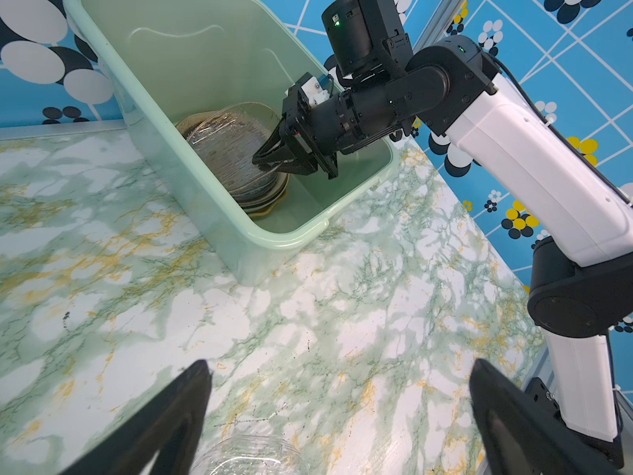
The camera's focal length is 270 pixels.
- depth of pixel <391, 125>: 282 mm
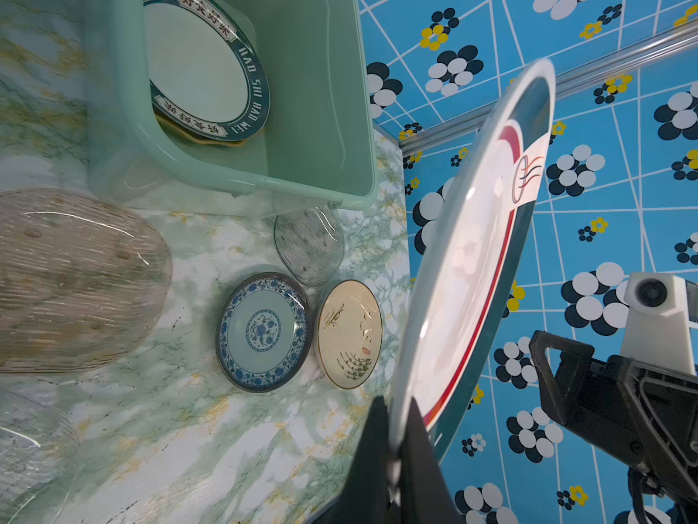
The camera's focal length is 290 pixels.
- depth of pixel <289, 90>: 458 mm
